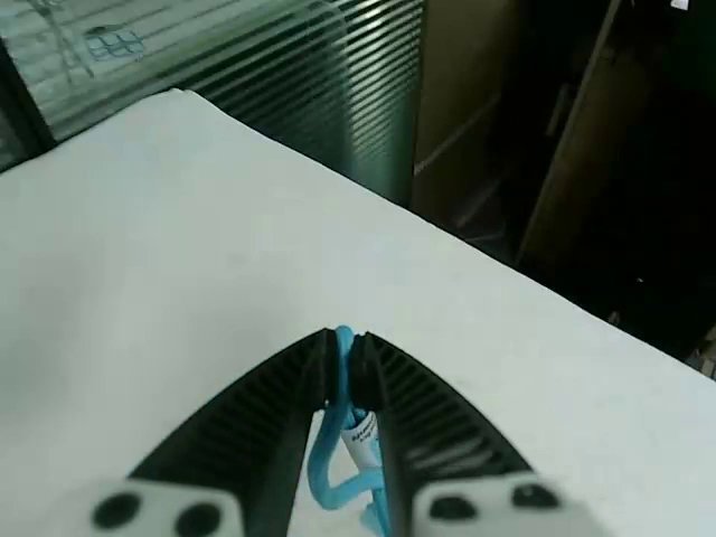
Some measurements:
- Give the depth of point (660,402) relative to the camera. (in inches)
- approximately 15.7 in
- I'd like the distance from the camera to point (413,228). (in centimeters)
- approximately 51.4 cm
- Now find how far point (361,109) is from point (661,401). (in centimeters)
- approximately 83.8 cm
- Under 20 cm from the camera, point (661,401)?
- no
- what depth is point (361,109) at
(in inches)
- approximately 42.0 in
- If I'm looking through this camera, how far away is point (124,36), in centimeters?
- approximately 62.6 cm
